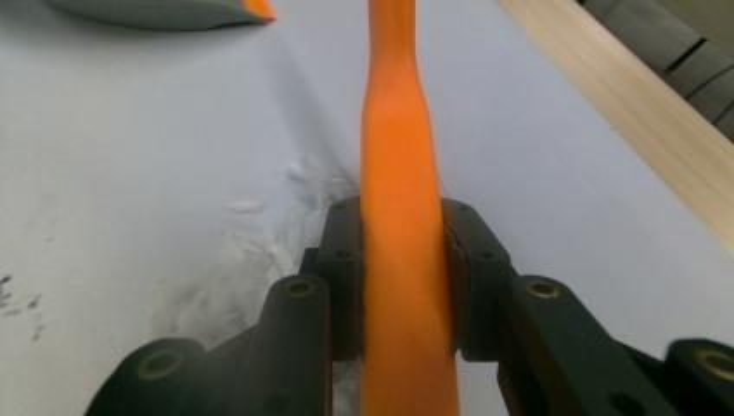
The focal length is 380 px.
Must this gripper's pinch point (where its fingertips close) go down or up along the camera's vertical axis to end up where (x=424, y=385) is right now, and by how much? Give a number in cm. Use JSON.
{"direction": "down", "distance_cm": 2.9}

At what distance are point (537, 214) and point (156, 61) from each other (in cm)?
22.0

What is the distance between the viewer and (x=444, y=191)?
187 millimetres

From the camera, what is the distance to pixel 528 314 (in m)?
0.062

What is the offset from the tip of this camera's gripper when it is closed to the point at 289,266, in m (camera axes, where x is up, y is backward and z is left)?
(-0.018, -0.048, 0.041)

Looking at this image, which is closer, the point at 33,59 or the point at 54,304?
the point at 54,304

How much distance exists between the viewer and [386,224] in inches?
3.63

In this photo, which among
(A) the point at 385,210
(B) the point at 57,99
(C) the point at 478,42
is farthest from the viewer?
(C) the point at 478,42

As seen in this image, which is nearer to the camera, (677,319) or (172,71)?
(677,319)

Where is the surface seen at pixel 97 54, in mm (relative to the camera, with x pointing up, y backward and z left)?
(84, -206, 148)

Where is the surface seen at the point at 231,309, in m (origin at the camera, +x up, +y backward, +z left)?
(-0.041, -0.150, 0.054)

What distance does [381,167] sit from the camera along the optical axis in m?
0.096

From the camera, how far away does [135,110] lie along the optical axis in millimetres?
191

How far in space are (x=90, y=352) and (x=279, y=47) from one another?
0.587ft

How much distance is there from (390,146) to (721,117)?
4.700 feet

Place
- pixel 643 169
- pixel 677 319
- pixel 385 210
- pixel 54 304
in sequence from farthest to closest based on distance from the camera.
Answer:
pixel 643 169 > pixel 677 319 > pixel 54 304 > pixel 385 210

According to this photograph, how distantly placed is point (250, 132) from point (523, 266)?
148 millimetres

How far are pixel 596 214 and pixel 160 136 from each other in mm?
223

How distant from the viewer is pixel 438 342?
0.259ft

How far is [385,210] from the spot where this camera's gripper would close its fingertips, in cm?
2.0

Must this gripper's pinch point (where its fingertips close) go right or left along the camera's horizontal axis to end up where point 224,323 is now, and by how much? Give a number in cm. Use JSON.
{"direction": "left", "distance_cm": 6.4}

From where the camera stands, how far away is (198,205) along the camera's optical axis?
17.0 centimetres

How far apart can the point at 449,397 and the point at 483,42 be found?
0.763ft

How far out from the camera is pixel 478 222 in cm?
9.2

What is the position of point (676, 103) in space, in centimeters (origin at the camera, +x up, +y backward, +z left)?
(7.6, -27.3, -22.6)

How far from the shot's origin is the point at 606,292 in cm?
17.1
